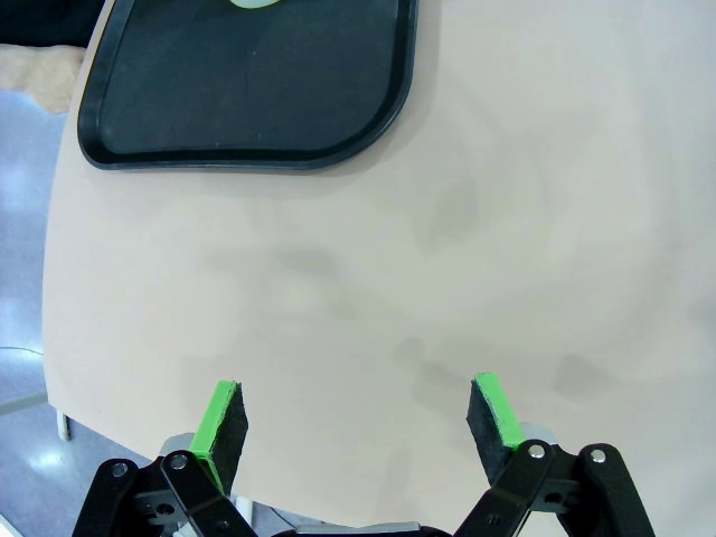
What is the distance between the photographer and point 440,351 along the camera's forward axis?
21.3 centimetres

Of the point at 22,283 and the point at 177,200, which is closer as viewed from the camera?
the point at 177,200

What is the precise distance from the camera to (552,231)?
0.198 meters

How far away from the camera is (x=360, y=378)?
0.734 feet

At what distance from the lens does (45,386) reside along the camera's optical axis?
1.408 meters

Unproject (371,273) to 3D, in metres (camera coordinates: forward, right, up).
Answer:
(0.221, 0.008, 0.001)

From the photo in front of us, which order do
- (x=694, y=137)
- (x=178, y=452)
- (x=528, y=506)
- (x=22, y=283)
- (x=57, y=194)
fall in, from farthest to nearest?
(x=22, y=283), (x=57, y=194), (x=694, y=137), (x=178, y=452), (x=528, y=506)

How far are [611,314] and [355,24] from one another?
0.228 meters

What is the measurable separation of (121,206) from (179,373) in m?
0.130

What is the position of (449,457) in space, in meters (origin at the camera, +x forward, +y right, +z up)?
(0.212, 0.053, -0.104)

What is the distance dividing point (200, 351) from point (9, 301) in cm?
202.3

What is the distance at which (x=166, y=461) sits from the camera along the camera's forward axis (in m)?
0.091

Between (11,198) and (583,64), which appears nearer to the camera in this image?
(583,64)

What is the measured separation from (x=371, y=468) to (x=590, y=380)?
0.446ft

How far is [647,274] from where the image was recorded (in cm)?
18.5

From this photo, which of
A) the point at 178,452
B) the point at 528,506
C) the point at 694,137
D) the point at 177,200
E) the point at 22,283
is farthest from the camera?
the point at 22,283

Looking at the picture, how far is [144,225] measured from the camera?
0.258 m

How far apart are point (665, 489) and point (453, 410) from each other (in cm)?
16.2

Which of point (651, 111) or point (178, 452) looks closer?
point (178, 452)

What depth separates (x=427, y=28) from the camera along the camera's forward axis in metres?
0.211

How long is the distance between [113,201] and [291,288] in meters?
0.163

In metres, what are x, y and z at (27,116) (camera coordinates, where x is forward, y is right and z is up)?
(1.434, -1.668, 0.801)

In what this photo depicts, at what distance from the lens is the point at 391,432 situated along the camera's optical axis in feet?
0.722
